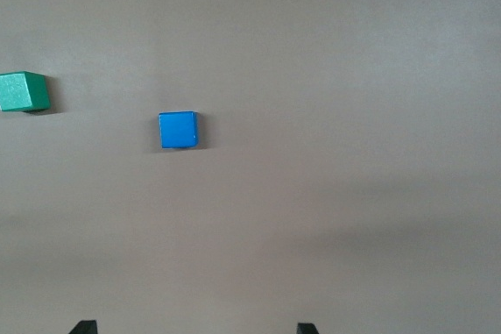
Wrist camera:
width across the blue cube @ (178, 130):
5.6 cm.
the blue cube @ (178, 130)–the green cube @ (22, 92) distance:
22.6 cm.
